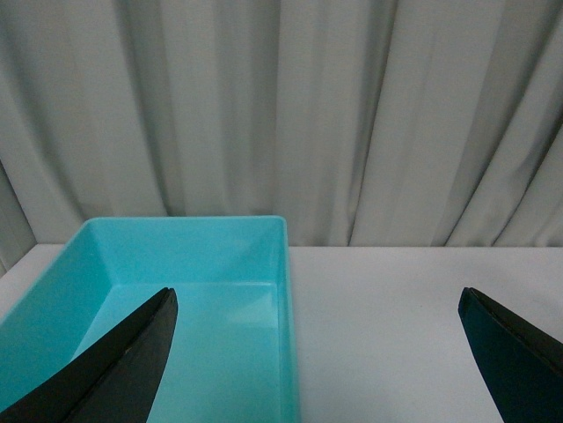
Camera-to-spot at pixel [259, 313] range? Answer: Around 42.6 centimetres
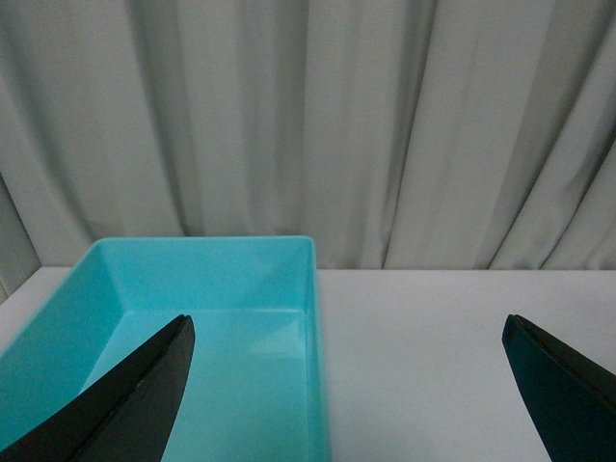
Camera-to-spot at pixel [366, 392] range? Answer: Around 37.7 centimetres
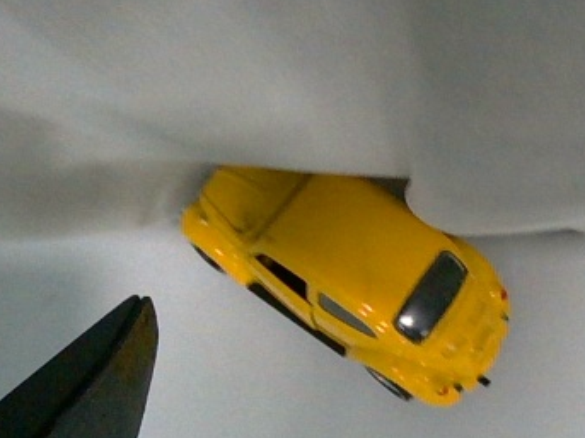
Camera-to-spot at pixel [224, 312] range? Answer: Around 22.2 centimetres
